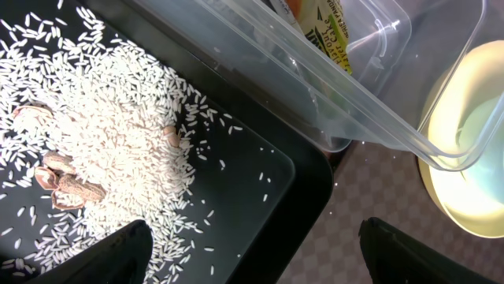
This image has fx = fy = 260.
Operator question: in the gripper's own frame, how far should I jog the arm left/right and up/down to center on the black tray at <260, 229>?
Right 0.6 centimeters; down 7.9 centimeters.
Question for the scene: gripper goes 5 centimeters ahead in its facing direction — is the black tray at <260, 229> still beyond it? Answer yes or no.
Yes.
